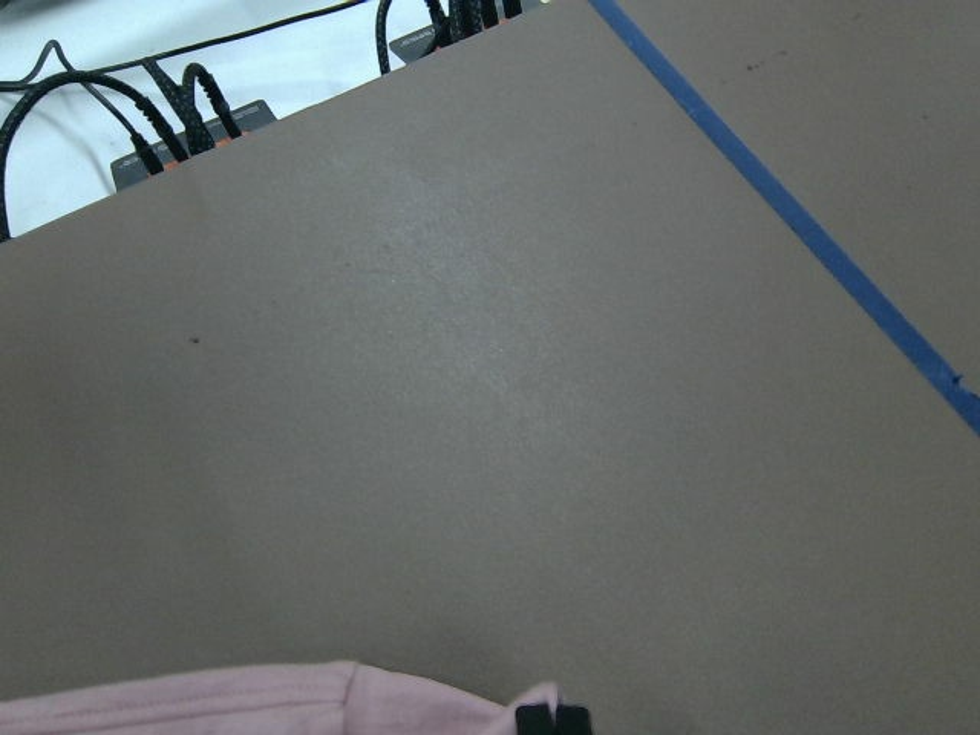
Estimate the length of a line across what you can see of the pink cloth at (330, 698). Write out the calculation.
Real size ≈ 15.7 cm
Edges: (14, 698), (562, 698)
Apparent size = 562 − 14 = 548 px
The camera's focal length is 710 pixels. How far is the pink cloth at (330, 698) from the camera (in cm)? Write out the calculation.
Distance = focal length × real size / apparent size = 710 × 15.7 / 548 = 20.3 cm
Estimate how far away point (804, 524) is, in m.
0.219
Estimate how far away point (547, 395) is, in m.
0.239
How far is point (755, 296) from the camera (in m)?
0.254
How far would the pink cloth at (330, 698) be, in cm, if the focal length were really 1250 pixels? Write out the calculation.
Distance = focal length × real size / apparent size = 1250 × 15.7 / 548 = 35.8 cm
